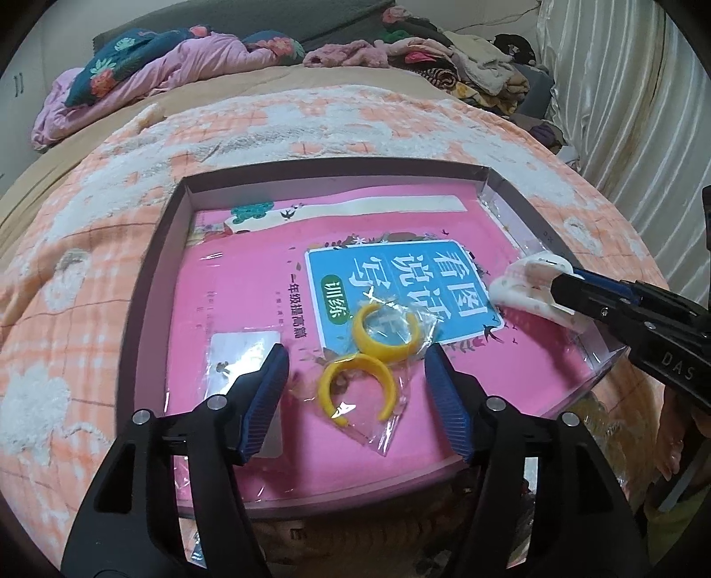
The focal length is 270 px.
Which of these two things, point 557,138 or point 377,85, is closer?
point 377,85

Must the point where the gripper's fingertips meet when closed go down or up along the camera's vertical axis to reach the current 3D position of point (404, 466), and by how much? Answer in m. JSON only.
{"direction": "down", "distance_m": 0.054}

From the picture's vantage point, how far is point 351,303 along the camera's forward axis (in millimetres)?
162

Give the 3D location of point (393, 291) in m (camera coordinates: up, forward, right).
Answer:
(-0.005, 0.171, 0.024)

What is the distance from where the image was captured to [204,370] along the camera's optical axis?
0.415 ft

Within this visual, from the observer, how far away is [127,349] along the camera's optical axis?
93mm

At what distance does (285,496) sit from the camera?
94mm

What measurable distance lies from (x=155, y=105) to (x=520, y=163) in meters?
0.776

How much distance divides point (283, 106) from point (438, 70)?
1.235 meters

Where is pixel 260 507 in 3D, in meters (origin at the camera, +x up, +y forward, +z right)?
(-0.097, 0.083, -0.041)

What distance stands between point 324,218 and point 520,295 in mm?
156

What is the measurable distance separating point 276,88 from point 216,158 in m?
0.506

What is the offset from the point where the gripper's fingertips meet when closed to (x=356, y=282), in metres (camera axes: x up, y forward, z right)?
(0.035, 0.042, 0.001)

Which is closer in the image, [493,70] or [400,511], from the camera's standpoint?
[400,511]

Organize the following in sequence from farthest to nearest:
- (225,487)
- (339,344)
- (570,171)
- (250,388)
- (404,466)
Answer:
(570,171), (339,344), (404,466), (250,388), (225,487)

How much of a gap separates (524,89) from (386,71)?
989 millimetres

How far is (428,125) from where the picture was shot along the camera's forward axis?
0.440 metres

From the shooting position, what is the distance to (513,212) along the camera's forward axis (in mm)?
234

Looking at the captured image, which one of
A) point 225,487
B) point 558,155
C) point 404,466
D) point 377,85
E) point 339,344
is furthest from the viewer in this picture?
point 558,155

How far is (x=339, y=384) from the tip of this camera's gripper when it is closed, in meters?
0.019

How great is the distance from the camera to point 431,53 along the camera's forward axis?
1.070 m

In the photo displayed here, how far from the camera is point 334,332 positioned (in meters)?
0.150

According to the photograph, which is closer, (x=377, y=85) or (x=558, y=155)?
(x=377, y=85)

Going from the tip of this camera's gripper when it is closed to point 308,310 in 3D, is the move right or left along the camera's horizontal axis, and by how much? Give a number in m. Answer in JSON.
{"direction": "left", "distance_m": 0.027}

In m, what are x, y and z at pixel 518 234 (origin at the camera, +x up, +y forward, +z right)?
(0.047, 0.229, 0.159)

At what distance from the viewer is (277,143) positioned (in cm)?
31.0

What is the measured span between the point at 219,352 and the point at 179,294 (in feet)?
0.202
